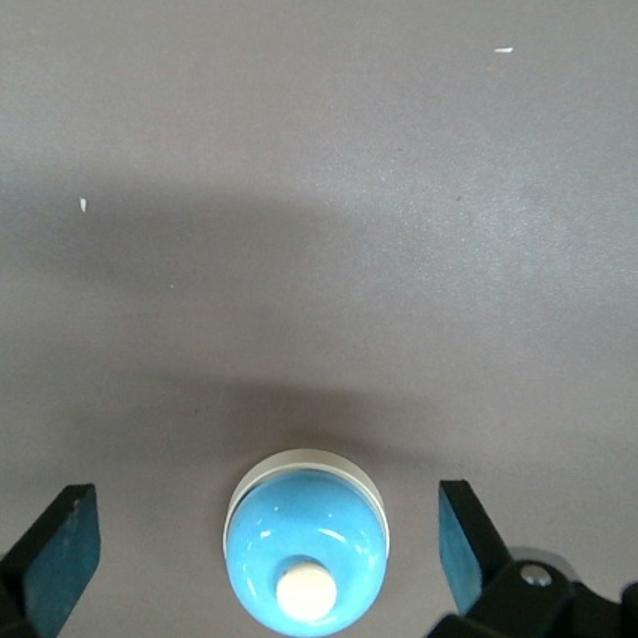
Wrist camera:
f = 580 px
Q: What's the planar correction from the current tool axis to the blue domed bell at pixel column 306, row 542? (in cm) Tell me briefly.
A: Shift 1.1 cm to the right and 3.1 cm down.
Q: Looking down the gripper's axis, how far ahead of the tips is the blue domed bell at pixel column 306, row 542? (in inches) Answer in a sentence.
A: The axial distance from the jaws to the blue domed bell at pixel column 306, row 542 is 1.0 in.
